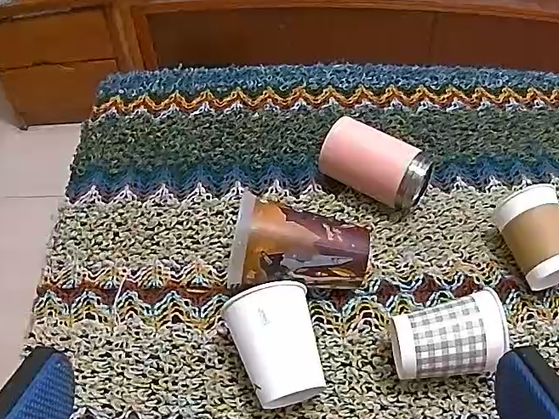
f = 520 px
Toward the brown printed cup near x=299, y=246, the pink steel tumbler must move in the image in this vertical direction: down.
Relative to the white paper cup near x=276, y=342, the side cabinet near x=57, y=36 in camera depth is farther.
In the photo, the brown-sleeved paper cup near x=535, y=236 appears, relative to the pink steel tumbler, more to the right.
